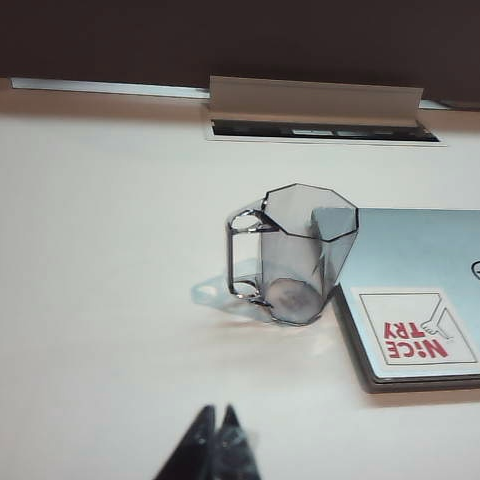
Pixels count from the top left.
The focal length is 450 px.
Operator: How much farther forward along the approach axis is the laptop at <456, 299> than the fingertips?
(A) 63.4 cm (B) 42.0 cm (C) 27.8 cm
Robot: (C)
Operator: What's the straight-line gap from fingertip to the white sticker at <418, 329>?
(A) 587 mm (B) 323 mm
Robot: (B)
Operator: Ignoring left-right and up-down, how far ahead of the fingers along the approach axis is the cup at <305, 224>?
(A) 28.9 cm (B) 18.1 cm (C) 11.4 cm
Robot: (A)
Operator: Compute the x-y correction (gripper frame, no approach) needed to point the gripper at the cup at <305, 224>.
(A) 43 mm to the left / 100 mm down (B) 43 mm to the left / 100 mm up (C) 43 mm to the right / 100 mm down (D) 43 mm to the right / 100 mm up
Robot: (C)
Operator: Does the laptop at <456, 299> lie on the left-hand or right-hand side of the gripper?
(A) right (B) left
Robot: (A)
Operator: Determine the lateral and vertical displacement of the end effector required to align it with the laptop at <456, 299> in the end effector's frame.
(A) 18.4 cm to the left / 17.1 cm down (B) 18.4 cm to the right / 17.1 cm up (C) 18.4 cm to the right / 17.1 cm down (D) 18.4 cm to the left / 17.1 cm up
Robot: (C)
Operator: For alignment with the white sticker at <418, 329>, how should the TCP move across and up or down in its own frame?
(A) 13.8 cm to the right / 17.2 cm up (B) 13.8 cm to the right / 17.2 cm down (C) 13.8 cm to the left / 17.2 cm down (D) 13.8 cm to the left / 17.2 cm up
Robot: (B)
